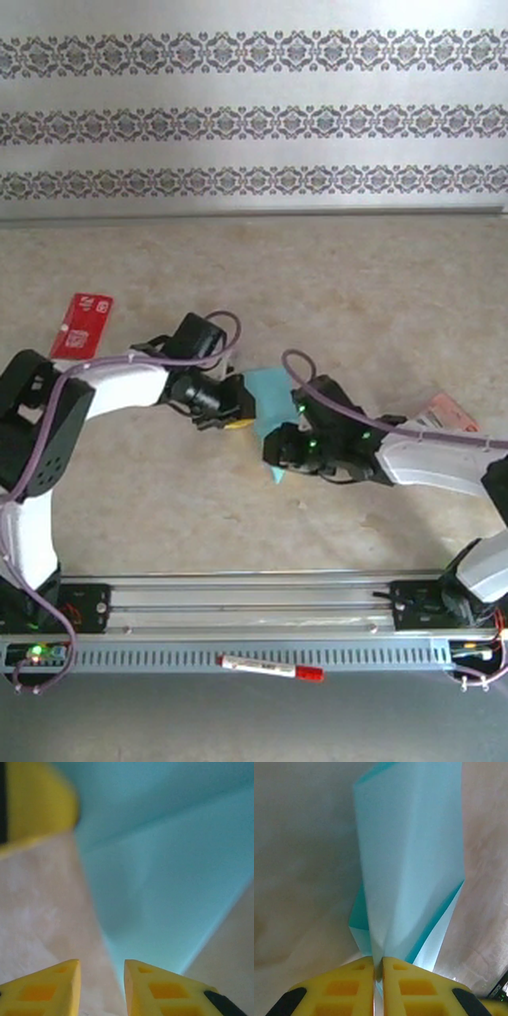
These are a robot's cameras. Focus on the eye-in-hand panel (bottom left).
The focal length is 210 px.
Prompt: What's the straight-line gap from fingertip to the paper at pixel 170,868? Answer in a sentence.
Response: The distance separating the paper at pixel 170,868 from the fingertips is 5.5 centimeters.

